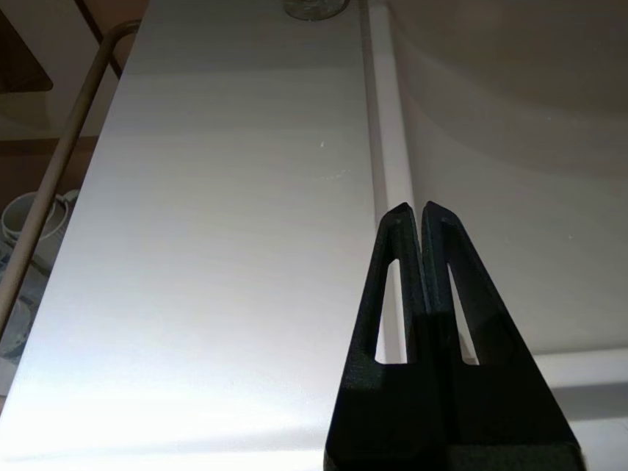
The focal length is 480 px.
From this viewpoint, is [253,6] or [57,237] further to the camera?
[253,6]

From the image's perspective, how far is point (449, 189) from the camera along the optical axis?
1.223 ft

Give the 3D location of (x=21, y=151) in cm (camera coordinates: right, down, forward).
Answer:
(-42.8, -12.4, 76.1)

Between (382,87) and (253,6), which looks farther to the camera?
(253,6)

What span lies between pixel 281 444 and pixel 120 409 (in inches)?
3.65

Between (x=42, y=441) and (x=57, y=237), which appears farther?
(x=57, y=237)

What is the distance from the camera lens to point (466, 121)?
42.0cm

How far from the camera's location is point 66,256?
338 millimetres

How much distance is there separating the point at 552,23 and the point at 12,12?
563mm

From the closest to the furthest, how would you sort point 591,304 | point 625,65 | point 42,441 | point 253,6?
point 42,441, point 591,304, point 625,65, point 253,6

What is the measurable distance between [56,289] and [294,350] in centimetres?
16.1

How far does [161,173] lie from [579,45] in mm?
381

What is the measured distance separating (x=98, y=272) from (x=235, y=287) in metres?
0.09

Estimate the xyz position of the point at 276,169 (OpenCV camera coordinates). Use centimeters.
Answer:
(-2.7, -5.0, 37.1)

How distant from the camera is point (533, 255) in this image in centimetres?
35.5

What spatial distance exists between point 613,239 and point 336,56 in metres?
0.29

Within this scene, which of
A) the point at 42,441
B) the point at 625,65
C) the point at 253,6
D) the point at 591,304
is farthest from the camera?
the point at 253,6

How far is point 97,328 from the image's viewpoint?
30.6cm

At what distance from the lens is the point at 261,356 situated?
0.930 ft

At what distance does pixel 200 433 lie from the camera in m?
0.26

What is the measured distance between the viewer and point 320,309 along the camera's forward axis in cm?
29.8

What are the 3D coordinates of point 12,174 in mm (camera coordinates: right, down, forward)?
(-473, -96, 815)

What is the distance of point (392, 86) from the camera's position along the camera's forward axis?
330 mm
